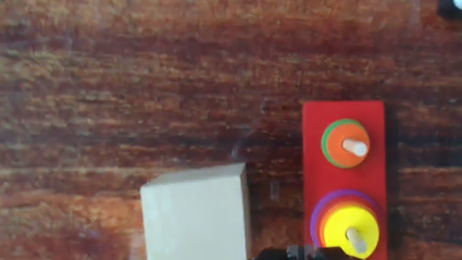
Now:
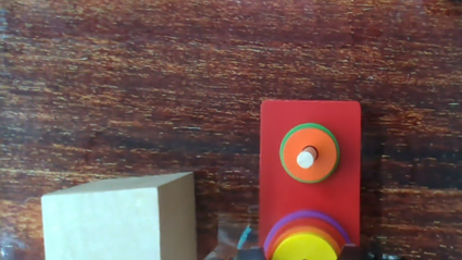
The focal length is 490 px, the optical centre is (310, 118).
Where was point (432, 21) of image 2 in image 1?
[434, 35]
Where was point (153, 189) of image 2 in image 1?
[237, 178]
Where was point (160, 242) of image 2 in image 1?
[243, 219]
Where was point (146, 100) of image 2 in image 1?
[202, 105]
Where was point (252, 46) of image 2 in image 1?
[290, 58]
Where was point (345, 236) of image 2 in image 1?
[377, 208]
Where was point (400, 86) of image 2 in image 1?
[411, 88]
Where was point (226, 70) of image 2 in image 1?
[269, 78]
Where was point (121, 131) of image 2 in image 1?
[181, 131]
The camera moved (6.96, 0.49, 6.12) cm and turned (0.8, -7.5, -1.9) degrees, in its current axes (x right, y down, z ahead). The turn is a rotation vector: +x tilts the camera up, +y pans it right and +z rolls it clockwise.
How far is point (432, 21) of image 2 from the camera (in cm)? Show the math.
Same point in image 1: (434, 35)
Lens distortion: small
Without the rotation = (434, 35) rotated by (-0.8, 7.5, 1.9) degrees = (507, 44)
Parallax in x = 507 - 432 = 75 px
Pixels from centre = 507 - 310 = 197 px
Depth = (focal length * move right - pixels from centre * move ahead) / parallax = (490 * 6.96 - 197 * 6.12) / 75 = (3410.4 - 1205.64) / 75 = 2204.76 / 75 = 29.4 cm
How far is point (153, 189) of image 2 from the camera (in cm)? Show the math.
Same point in image 1: (237, 178)
Lens distortion: small
Without the rotation = (237, 178) rotated by (-0.8, 7.5, 1.9) degrees = (300, 183)
Parallax in x = 300 - 153 = 147 px
Pixels from centre = 300 - 310 = -10 px
Depth = (focal length * move right - pixels from centre * move ahead) / parallax = (490 * 6.96 - (-10) * 6.12) / 147 = (3410.4 - (-61.2)) / 147 = 3471.6 / 147 = 23.6 cm
